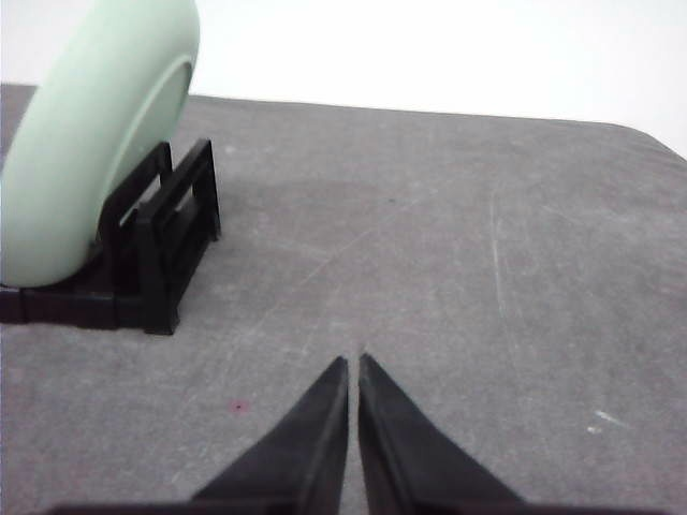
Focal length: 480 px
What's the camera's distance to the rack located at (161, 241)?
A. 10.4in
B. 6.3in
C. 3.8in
A. 10.4in
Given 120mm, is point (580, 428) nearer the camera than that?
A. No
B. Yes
A. No
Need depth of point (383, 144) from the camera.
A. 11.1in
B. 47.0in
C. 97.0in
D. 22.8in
D. 22.8in
